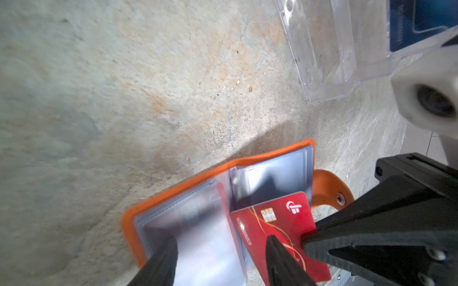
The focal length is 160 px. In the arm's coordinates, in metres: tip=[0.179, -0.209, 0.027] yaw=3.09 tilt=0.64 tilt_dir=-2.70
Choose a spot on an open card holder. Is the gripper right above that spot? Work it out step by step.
Open card holder: pixel (191, 210)
Going straight down, the gripper lands at: (205, 228)
Error right in the image ≈ -0.009 m
Error up in the image ≈ 0.016 m
Image right, in the arm's axes = (cos(yaw), sin(yaw)) = (cos(3.09), sin(3.09)) = (-0.999, 0.052)
Image up, in the arm's axes = (-sin(yaw), cos(yaw)) = (-0.052, -0.999)
Move = error right · image right + error up · image up = -0.009 · (-0.999, 0.052) + 0.016 · (-0.052, -0.999) = (0.008, -0.016) m
New position = tip + move = (0.179, -0.209) + (0.008, -0.016) = (0.187, -0.225) m
Distance to move = √(0.008² + (-0.016)²) = 0.018 m
Lined up (within 0.02 m)? 0.018 < 0.02, so yes
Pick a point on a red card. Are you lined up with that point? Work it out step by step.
Red card: pixel (272, 217)
Going straight down, the gripper lands at: (205, 228)
Error right in the image ≈ 0.043 m
Error up in the image ≈ 0.004 m
Image right, in the arm's axes = (cos(yaw), sin(yaw)) = (cos(3.09), sin(3.09)) = (-0.999, 0.052)
Image up, in the arm's axes = (-sin(yaw), cos(yaw)) = (-0.052, -0.999)
Move = error right · image right + error up · image up = 0.043 · (-0.999, 0.052) + 0.004 · (-0.052, -0.999) = (-0.043, -0.002) m
New position = tip + move = (0.179, -0.209) + (-0.043, -0.002) = (0.136, -0.211) m
Distance to move = √((-0.043)² + (-0.002)²) = 0.043 m
Lined up (within 0.02 m)? 0.043 ≥ 0.02, so no
